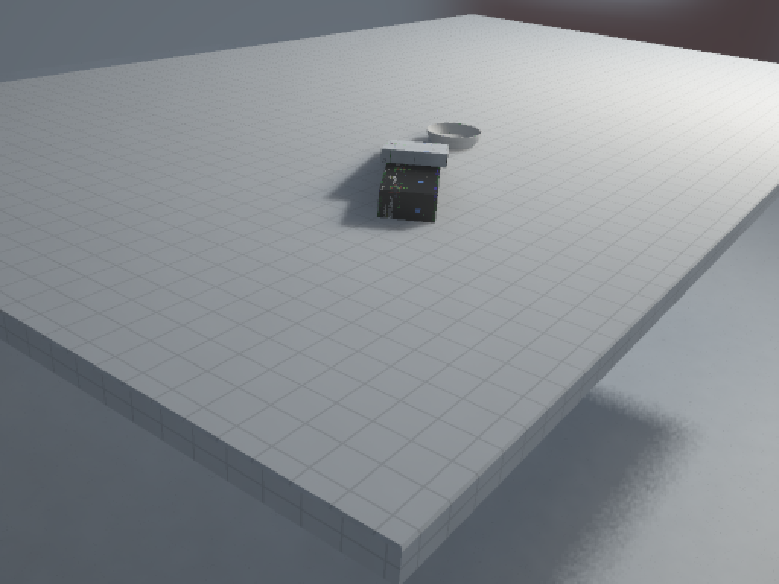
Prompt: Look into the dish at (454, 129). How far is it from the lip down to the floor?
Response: 0.5 inches

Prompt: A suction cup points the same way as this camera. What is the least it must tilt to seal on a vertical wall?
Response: 27 degrees

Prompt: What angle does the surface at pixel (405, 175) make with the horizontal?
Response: 0 degrees

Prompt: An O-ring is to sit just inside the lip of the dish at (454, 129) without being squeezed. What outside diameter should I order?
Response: 2.9 inches

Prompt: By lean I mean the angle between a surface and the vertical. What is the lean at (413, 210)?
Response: 0 degrees

